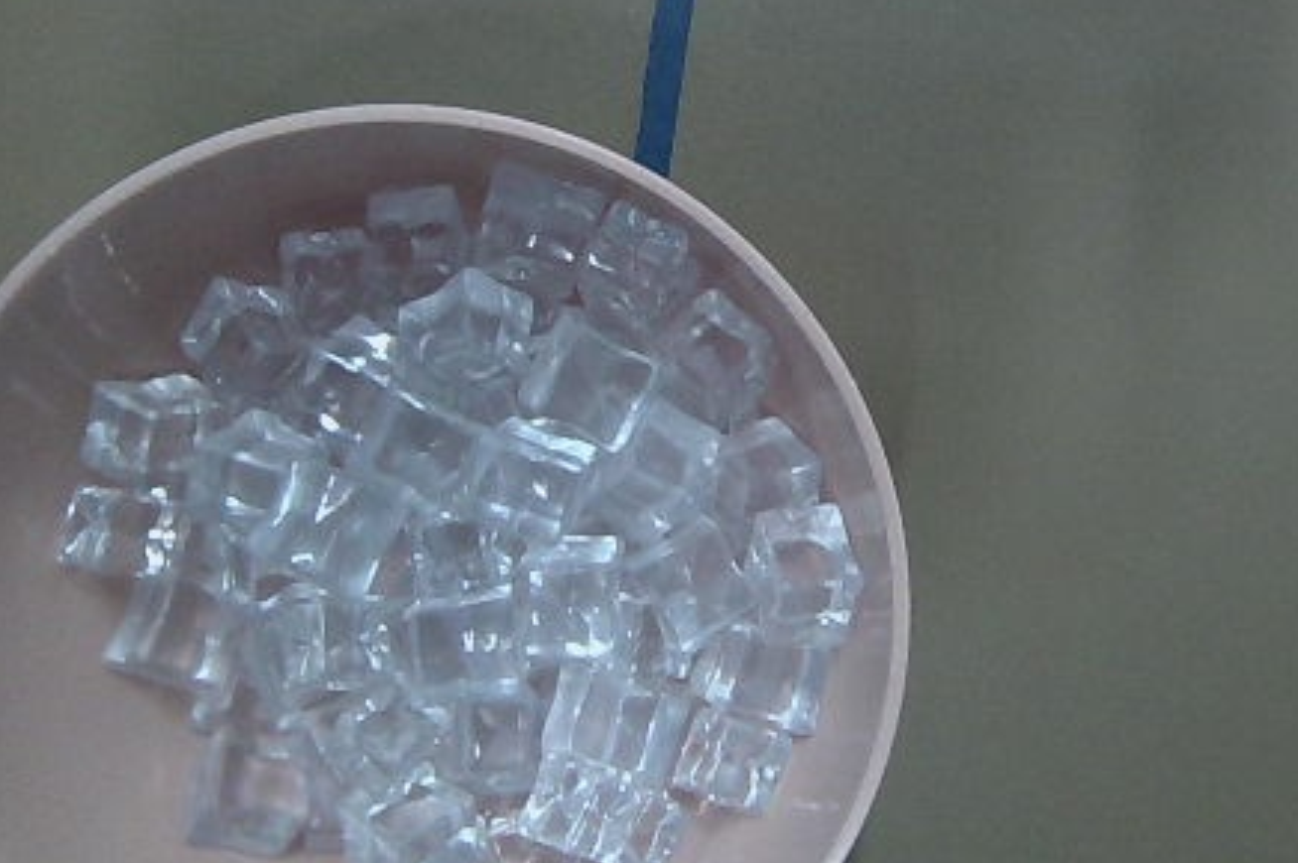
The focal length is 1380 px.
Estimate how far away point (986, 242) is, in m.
0.374
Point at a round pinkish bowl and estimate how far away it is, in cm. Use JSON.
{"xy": [49, 763], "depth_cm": 30.2}
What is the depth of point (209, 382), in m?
0.324
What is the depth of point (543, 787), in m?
0.319
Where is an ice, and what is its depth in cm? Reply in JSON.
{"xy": [147, 421], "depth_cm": 31.6}
